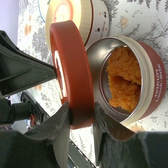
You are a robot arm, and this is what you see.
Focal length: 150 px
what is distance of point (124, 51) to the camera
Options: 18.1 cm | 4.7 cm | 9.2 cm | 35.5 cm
18.1 cm

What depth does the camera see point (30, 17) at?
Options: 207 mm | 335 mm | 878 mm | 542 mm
542 mm

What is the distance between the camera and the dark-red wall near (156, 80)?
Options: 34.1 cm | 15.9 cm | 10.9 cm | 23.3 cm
15.9 cm

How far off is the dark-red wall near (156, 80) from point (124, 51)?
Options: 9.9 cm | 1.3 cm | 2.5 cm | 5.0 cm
5.0 cm

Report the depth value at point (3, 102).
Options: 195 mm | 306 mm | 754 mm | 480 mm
480 mm

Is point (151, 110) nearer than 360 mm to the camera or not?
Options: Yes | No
Yes

